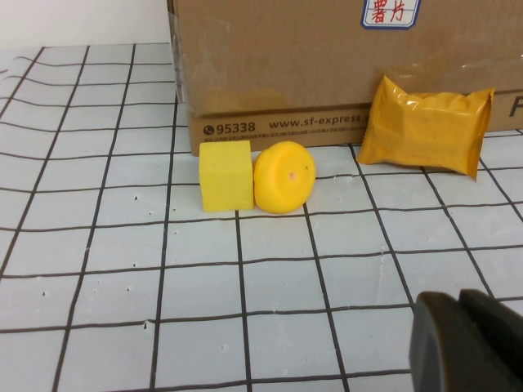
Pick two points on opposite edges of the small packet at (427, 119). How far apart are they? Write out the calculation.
Physical span: about 5.4 cm
Edge pixels: (421, 166), (431, 93)
Span in pixels = sqrt((431 - 421)^2 + (166 - 93)^2) = 74 px
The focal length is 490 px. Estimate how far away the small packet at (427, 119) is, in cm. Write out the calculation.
Distance = focal length * physical span / span in pixels = 490 * 5.4 / 74 = 35.8 cm
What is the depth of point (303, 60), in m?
0.344
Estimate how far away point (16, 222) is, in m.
0.336
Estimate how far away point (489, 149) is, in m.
0.401
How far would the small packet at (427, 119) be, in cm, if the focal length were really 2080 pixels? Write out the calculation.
Distance = focal length * physical span / span in pixels = 2080 * 5.4 / 74 = 151.8 cm
